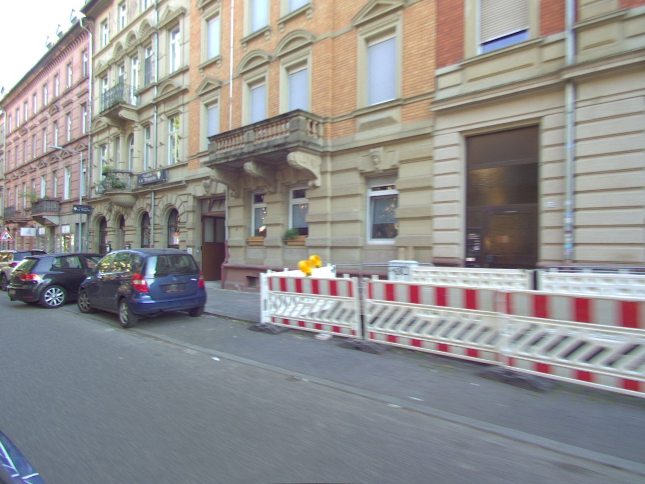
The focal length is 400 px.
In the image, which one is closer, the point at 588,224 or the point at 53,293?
the point at 588,224

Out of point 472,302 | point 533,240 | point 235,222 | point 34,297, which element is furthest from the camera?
point 235,222

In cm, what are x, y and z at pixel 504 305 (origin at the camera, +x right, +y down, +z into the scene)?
(218, 73, 484)

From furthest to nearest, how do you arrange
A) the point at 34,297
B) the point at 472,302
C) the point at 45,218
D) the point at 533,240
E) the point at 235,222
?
1. the point at 45,218
2. the point at 235,222
3. the point at 34,297
4. the point at 533,240
5. the point at 472,302

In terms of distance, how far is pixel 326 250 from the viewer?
1153cm

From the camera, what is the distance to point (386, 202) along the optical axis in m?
10.9

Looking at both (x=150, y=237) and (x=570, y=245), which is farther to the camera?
(x=150, y=237)

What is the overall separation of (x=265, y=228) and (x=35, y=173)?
28218 mm

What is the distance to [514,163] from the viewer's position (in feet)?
28.2

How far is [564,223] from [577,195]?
556 mm

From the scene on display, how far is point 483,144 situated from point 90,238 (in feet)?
74.4

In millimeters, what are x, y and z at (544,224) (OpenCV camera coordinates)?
(4417, -343, 8057)

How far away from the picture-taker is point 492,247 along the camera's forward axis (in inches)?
352

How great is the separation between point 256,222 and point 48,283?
21.2ft

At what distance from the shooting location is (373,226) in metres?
11.3

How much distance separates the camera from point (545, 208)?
317 inches

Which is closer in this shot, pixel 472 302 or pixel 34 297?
pixel 472 302

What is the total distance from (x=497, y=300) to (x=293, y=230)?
8066 mm

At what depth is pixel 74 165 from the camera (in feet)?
84.6

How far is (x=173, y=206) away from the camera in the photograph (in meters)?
17.5

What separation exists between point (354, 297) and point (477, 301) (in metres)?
1.93

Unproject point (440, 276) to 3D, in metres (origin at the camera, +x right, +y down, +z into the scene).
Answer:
(2.16, 0.61, 7.43)

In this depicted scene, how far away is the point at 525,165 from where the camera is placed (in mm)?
8616
